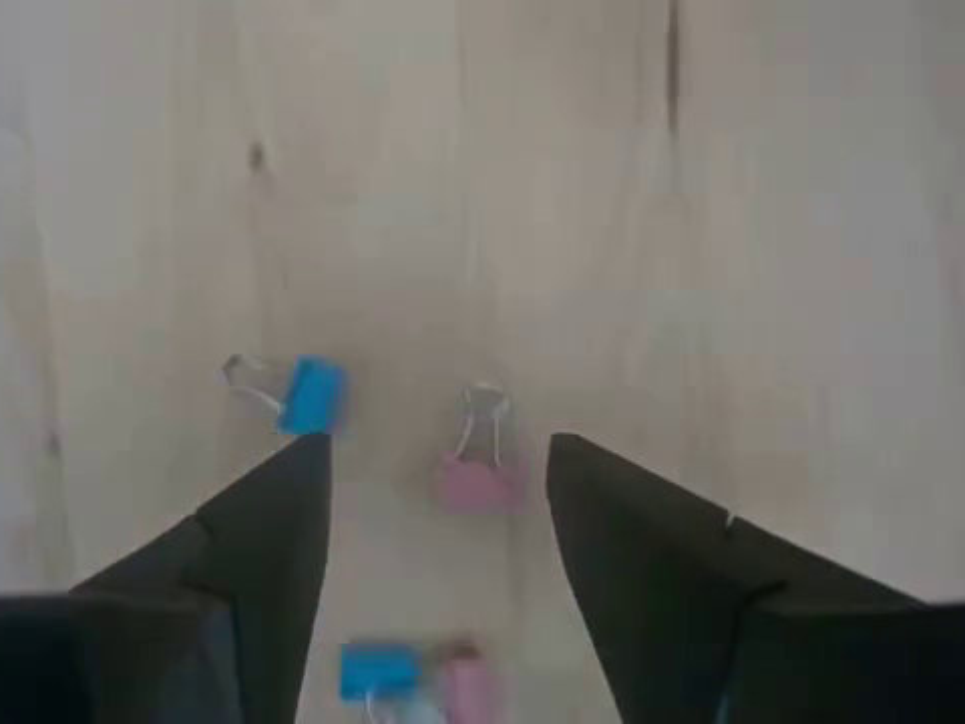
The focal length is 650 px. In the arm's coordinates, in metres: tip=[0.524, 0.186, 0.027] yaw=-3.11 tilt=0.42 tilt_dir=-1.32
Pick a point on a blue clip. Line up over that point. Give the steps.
Blue clip: at (310, 393)
Going straight down, the gripper lands at: (452, 461)
Gap right in the image ~ -0.029 m
Gap up in the image ~ 0.014 m
Image right, in the arm's axes = (cos(yaw), sin(yaw)) = (cos(-3.11), sin(-3.11)) = (-1.000, -0.032)
Image up, in the arm's axes = (-sin(yaw), cos(yaw)) = (0.032, -1.000)
Move = gap right * image right + gap up * image up = -0.029 * (-1.000, -0.032) + 0.014 * (0.032, -1.000) = (0.029, -0.013) m
New position = tip + move = (0.524, 0.186) + (0.029, -0.013) = (0.553, 0.173) m
Distance to move = sqrt(0.029**2 + (-0.013)**2) = 0.032 m
Lined up to begin with (within 0.02 m)? 0.032 >= 0.02, so no
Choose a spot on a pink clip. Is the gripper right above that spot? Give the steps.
Pink clip: at (475, 479)
Going straight down, the gripper lands at: (452, 461)
Gap right in the image ~ 0.005 m
Gap up in the image ~ -0.004 m
Image right, in the arm's axes = (cos(yaw), sin(yaw)) = (cos(-3.11), sin(-3.11)) = (-1.000, -0.032)
Image up, in the arm's axes = (-sin(yaw), cos(yaw)) = (0.032, -1.000)
Move = gap right * image right + gap up * image up = 0.005 * (-1.000, -0.032) + (-0.004) * (0.032, -1.000) = (-0.005, 0.004) m
New position = tip + move = (0.524, 0.186) + (-0.005, 0.004) = (0.519, 0.190) m
Distance to move = sqrt((-0.005)**2 + 0.004**2) = 0.006 m
Lined up (within 0.02 m)? 0.006 < 0.02, so yes
